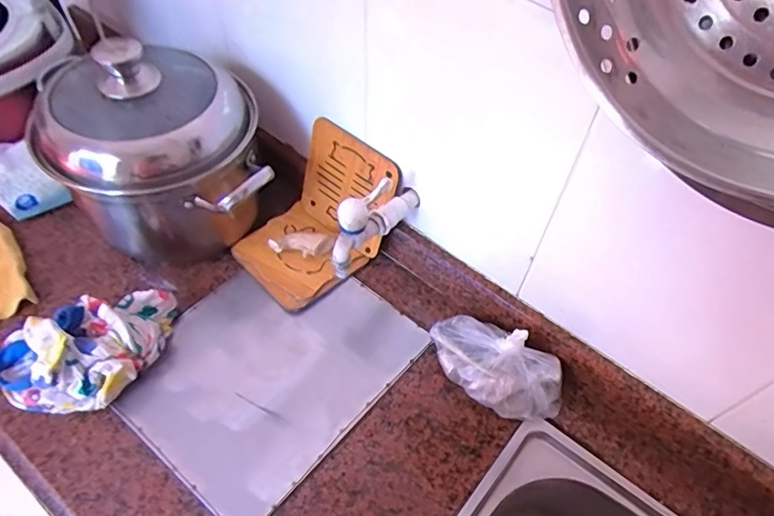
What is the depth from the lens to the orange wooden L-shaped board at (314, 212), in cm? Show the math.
Edges: (371, 147), (273, 299)
Physical size across the line of sight ≈ 22.9 cm
Size in the image = sqrt((371 - 273)^2 + (299 - 147)^2) = 181 px
Focal length ≈ 500 px
Distance = focal length * physical size / size in the image = 500 * 22.9 / 181 = 63.3 cm
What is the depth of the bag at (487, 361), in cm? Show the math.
Edges: (431, 337), (562, 370)
Physical size across the line of sight ≈ 15.6 cm
Size in the image = sqrt((562 - 431)^2 + (370 - 337)^2) = 135 px
Distance = focal length * physical size / size in the image = 500 * 15.6 / 135 = 57.8 cm
